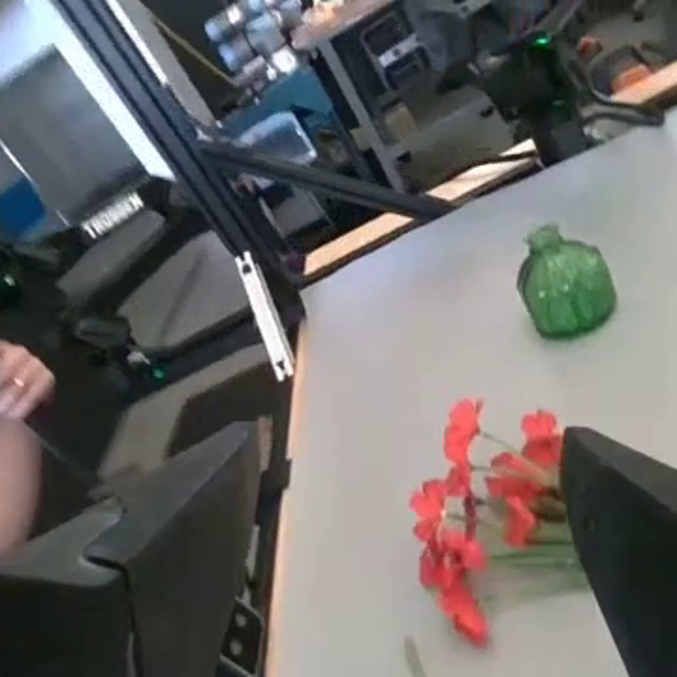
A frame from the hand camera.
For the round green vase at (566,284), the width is 0.061 meters.
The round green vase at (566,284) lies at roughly 0.443 meters from the camera.
